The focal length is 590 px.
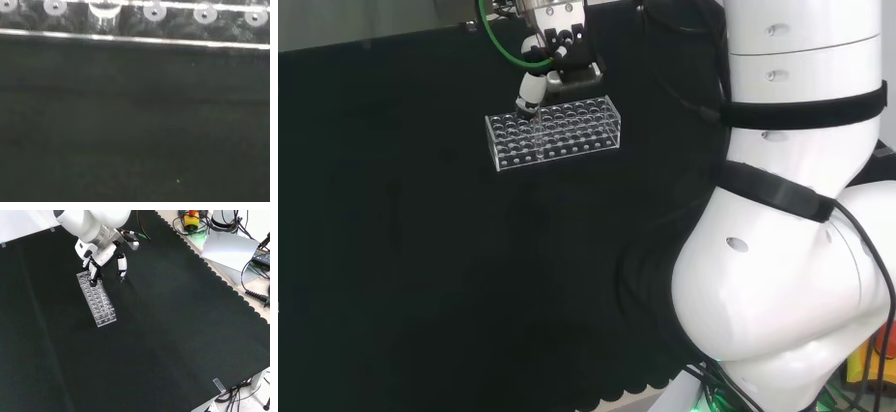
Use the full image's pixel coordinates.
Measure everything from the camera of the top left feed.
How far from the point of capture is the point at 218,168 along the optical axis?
0.893 ft

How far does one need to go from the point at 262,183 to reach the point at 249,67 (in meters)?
0.057

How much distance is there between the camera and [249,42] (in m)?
0.296

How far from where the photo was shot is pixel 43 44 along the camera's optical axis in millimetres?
286

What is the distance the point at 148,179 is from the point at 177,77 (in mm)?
52

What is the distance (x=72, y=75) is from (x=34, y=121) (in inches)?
1.14

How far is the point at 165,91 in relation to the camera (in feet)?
0.930

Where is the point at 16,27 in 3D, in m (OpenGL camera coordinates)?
(-0.057, 0.036, -0.286)

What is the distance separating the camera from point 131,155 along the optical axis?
0.270 m

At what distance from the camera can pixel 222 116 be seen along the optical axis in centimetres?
28.2

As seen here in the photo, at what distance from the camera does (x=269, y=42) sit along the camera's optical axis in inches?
11.68

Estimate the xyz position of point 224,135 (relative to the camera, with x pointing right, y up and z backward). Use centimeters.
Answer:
(4.1, -1.6, -27.9)

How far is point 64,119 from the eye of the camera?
0.895ft

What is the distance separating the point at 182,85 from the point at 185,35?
25 millimetres

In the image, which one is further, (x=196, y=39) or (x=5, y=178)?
(x=196, y=39)
